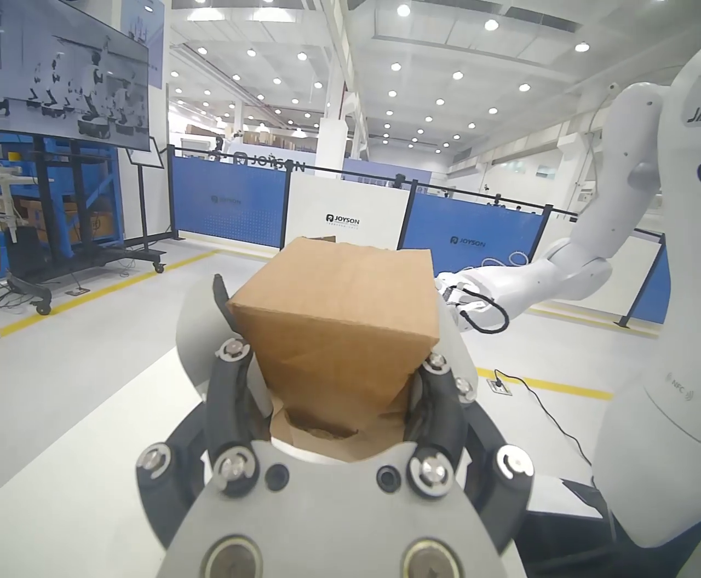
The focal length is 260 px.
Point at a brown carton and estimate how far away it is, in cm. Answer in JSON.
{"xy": [339, 324], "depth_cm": 8.9}
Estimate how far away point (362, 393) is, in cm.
10.7
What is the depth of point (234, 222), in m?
3.372
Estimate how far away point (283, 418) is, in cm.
12.5
